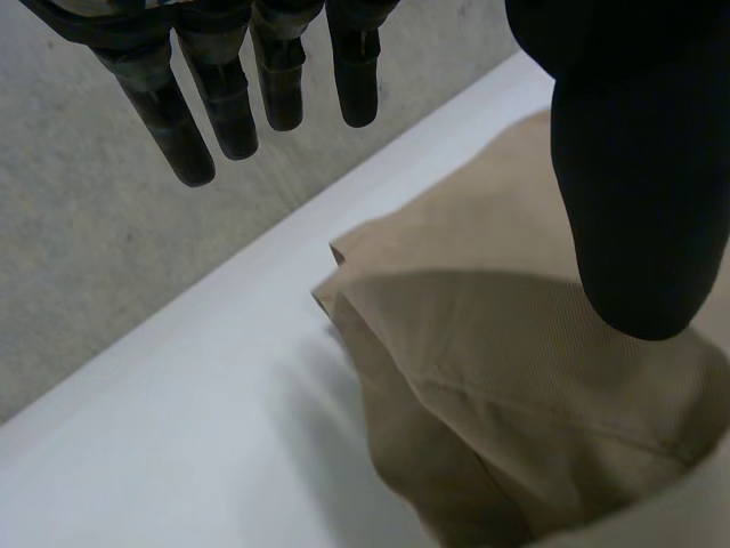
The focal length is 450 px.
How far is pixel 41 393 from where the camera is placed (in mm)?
567

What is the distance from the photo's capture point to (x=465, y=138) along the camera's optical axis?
503mm

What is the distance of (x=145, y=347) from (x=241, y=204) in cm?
23.6

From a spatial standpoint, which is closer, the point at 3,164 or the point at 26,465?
the point at 26,465

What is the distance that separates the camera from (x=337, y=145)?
0.678 meters

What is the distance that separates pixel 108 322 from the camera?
23.07 inches

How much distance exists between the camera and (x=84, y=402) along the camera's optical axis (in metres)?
0.458

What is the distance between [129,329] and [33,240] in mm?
154

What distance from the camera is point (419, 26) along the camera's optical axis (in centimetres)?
69.9

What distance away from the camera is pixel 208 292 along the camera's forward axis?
21.77 inches

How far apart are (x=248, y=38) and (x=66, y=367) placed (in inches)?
19.35

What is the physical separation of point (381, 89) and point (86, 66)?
0.395 meters

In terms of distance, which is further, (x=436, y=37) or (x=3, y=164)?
(x=436, y=37)

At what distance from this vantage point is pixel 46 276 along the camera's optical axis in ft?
1.788

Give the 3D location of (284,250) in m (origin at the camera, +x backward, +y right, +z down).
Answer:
(-0.525, -0.095, -0.032)

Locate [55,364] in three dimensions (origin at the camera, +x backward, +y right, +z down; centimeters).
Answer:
(-56.7, -39.7, 11.1)

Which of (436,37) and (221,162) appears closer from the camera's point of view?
(221,162)

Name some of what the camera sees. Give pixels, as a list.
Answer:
- hem (381, 330)
